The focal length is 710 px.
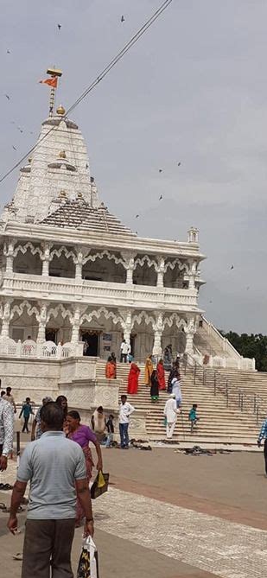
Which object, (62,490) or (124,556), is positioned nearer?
(62,490)

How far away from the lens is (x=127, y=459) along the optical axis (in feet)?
57.3

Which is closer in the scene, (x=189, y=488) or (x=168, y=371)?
(x=189, y=488)

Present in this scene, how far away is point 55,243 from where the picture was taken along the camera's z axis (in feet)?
138

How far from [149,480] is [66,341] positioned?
30788 millimetres

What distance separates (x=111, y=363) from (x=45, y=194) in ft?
92.9

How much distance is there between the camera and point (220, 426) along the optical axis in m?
25.1

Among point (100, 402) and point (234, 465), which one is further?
point (100, 402)

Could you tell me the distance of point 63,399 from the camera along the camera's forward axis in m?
8.54

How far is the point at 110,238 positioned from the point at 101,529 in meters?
35.5

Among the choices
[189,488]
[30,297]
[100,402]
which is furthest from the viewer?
[30,297]

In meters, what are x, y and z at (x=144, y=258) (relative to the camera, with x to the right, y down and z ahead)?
(0.70, -1.88, 44.76)

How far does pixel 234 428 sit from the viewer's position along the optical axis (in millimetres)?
25213

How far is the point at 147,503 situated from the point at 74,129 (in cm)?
5049

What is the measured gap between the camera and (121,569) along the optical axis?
22.0ft

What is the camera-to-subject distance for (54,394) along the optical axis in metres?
31.9

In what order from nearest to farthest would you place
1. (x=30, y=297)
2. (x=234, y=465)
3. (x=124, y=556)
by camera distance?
(x=124, y=556)
(x=234, y=465)
(x=30, y=297)

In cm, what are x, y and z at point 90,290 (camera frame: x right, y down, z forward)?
(-258, 11, 4268)

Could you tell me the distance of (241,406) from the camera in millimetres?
27803

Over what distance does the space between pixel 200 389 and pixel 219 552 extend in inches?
877

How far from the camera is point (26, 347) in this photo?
3259 centimetres

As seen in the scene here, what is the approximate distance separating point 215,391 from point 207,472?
14054mm

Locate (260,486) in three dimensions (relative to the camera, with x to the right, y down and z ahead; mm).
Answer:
(2450, 3816, 13681)
